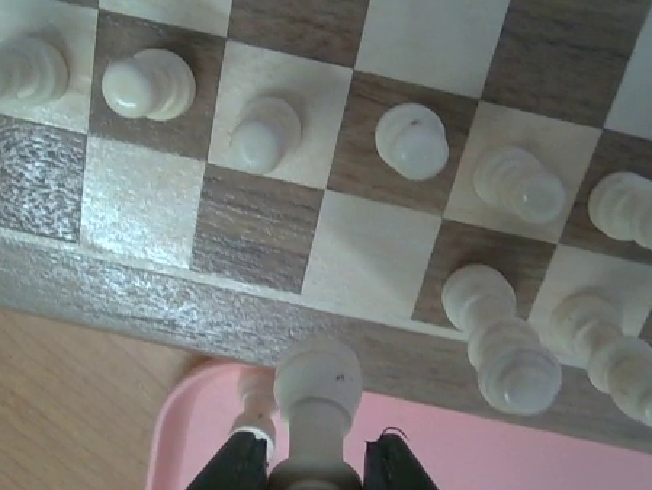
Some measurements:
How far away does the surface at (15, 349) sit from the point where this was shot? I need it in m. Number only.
0.190
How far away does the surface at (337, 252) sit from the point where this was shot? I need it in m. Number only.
0.150
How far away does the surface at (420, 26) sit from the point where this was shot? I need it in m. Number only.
0.131
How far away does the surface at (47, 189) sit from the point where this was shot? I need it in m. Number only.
0.147
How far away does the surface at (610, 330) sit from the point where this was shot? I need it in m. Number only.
0.138
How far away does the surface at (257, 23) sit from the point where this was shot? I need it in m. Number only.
0.132
